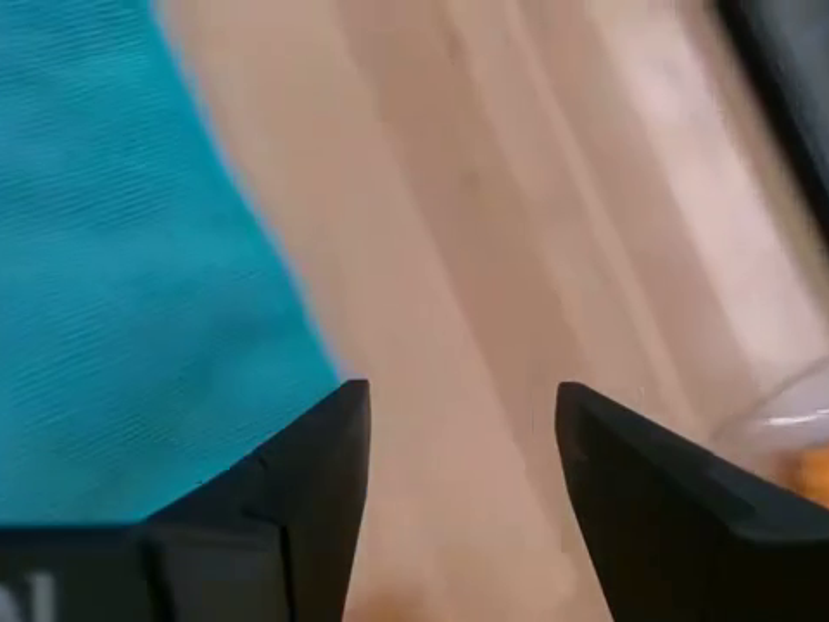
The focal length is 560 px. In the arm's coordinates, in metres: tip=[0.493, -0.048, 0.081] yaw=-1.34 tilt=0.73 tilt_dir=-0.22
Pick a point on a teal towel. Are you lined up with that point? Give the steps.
Teal towel: pixel (99, 355)
Spot straight below the gripper: (360, 435)
Offset right in the image ≈ -0.080 m
Offset up in the image ≈ 0.020 m
Image right, in the arm's axes = (cos(yaw), sin(yaw)) = (cos(-1.34), sin(-1.34)) = (0.229, -0.973)
Image up, in the arm's axes = (-sin(yaw), cos(yaw)) = (0.973, 0.229)
Move = offset right · image right + offset up · image up = -0.080 · (0.229, -0.973) + 0.020 · (0.973, 0.229) = (0.001, 0.082) m
New position = tip + move = (0.493, -0.048) + (0.001, 0.082) = (0.494, 0.034) m
Length of the move = √(0.001² + 0.082²) = 0.082 m
Lined up (within 0.02 m)? 0.082 ≥ 0.02, so no
